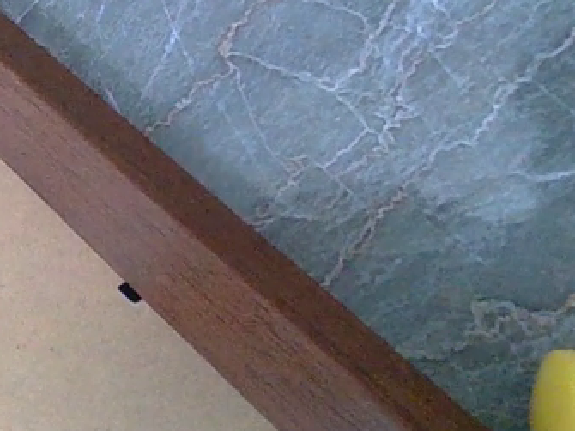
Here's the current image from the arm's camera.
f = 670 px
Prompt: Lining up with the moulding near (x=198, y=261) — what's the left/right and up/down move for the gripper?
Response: 0.7cm left, 1.0cm up

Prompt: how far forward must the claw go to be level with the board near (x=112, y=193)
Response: Approx. 2.6cm

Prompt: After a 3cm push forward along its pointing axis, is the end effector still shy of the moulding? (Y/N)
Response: N

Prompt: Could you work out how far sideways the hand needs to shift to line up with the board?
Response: 2.1cm left

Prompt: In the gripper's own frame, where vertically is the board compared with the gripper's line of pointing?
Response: 1.6cm up

